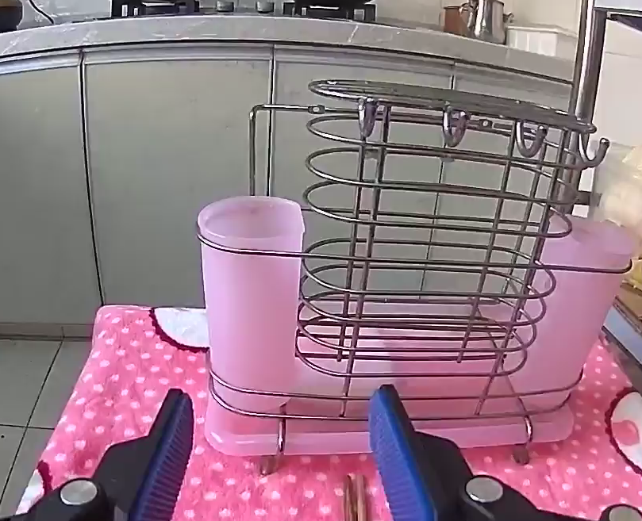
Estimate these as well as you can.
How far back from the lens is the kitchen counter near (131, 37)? 84.9 cm from the camera.
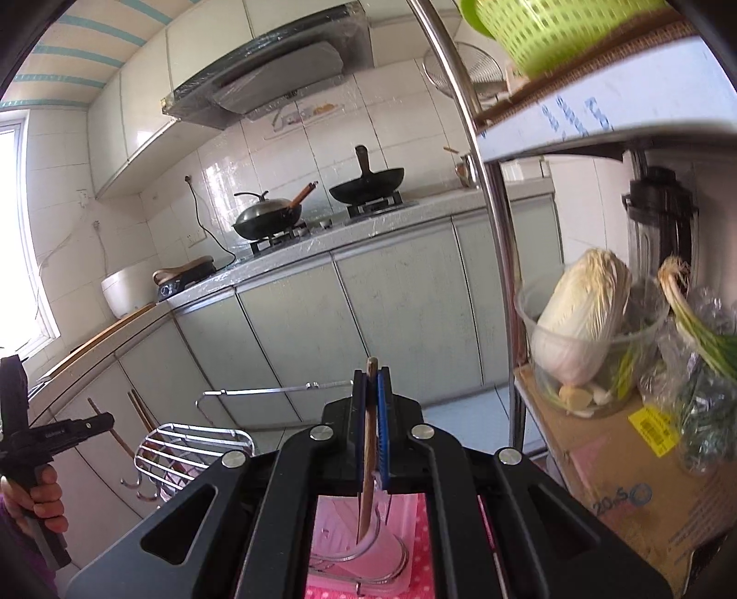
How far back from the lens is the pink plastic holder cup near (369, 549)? 14.2 cm from the camera.
